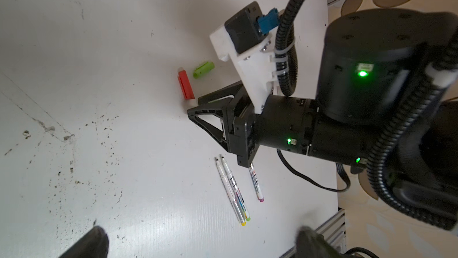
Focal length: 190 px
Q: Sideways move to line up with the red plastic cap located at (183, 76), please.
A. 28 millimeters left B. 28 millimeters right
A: A.
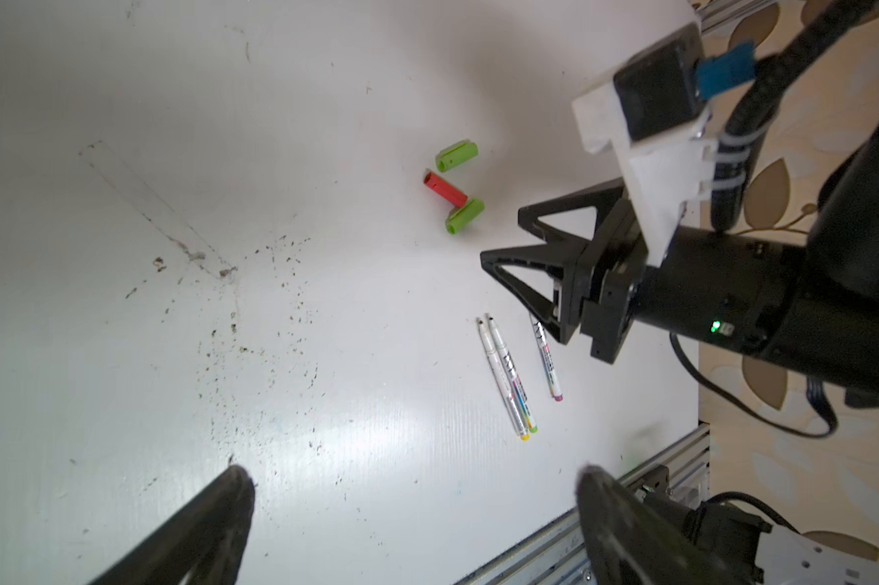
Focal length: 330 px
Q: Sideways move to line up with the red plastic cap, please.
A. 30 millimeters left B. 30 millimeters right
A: B.
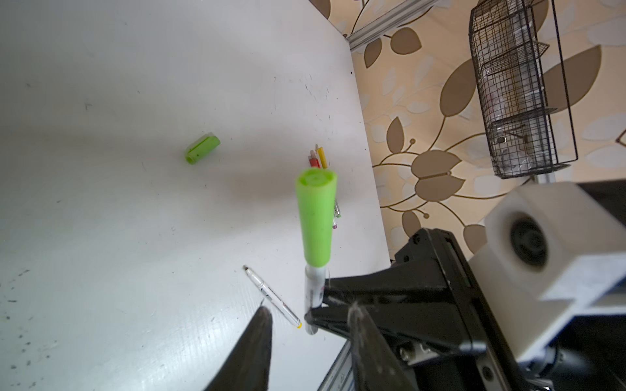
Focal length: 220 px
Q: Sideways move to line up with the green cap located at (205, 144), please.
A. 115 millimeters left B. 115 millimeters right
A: A.
